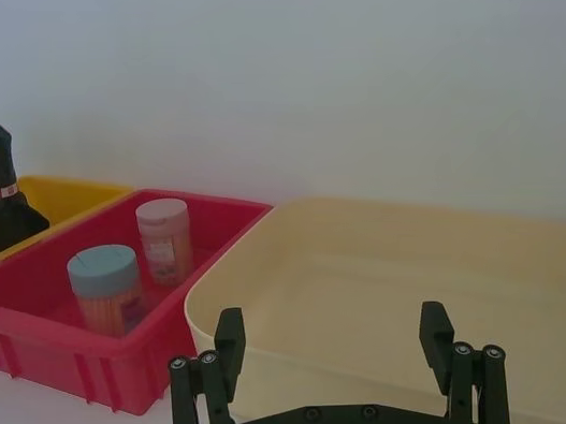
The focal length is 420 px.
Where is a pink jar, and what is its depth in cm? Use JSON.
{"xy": [161, 218], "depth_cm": 40.2}
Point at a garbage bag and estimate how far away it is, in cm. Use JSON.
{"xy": [9, 218], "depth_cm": 45.4}
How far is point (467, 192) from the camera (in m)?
0.425
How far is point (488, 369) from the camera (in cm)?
14.0
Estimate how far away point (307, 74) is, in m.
0.424
